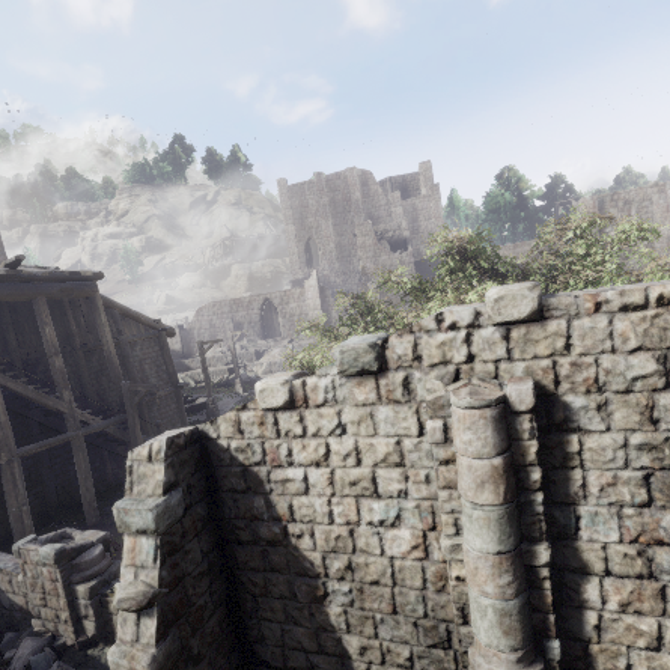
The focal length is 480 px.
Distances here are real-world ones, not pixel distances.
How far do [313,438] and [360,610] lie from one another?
9.40ft

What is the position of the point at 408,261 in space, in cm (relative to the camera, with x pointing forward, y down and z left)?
(5478, -813, -821)

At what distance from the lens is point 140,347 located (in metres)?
22.4

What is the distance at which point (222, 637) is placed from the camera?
7.95 metres

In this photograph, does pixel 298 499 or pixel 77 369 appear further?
pixel 77 369

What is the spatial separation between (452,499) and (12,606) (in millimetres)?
11289

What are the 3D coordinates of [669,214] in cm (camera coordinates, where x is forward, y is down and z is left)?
(3798, -913, -2562)

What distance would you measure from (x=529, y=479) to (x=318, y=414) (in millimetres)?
3014

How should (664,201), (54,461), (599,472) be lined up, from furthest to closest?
(664,201), (54,461), (599,472)

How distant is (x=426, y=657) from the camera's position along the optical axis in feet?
23.2

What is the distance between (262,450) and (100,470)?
1499 centimetres

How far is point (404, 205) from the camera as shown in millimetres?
63600

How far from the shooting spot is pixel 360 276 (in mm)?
61066

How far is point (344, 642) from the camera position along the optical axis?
760 cm

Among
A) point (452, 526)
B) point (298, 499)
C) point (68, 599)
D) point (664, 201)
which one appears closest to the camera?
point (452, 526)

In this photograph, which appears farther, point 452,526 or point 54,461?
point 54,461

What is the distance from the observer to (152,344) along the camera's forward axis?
23159 millimetres

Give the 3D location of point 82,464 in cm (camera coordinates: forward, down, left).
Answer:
(1632, 452, 878)

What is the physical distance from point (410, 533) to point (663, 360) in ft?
13.0

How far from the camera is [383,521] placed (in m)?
7.04

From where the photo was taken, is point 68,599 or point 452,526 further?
point 68,599

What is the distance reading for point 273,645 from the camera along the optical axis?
26.8 feet

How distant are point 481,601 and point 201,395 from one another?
31152 millimetres
